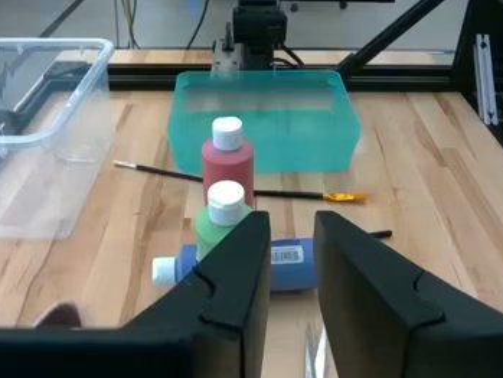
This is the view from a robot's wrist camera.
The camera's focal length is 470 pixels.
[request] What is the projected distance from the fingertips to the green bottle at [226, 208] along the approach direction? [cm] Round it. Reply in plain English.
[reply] 20 cm more.
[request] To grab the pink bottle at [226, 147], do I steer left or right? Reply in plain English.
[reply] Should be left.
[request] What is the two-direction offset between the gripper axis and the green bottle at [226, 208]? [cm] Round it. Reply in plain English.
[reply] It's 3 cm left and 10 cm down in the gripper's frame.
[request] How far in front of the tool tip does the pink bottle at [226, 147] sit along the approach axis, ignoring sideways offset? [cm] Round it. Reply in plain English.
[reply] About 30 cm along the axis.
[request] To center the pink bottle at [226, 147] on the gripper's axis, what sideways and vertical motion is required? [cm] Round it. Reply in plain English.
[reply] The in-plane displacement from the gripper axis to the pink bottle at [226, 147] amounts to 3 cm left and 9 cm down.
